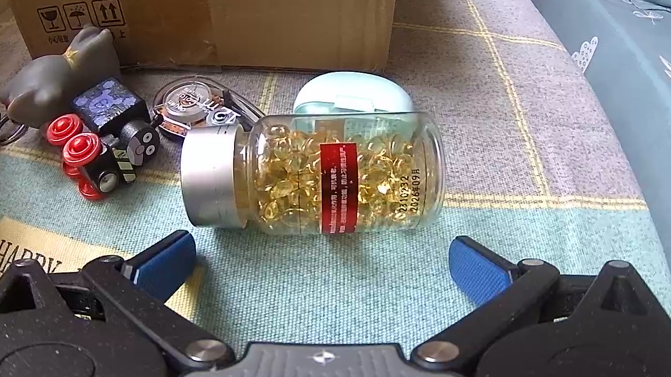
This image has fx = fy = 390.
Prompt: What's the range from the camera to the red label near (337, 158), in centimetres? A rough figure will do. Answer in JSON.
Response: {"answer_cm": 13}

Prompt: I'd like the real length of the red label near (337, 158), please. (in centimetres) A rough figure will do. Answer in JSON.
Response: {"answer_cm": 3}

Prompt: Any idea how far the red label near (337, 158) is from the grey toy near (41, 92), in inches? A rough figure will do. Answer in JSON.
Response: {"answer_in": 6}

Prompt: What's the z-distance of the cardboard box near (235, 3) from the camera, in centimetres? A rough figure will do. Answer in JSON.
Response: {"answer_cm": 19}

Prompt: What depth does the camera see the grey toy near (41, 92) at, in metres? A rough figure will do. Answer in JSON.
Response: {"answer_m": 0.16}

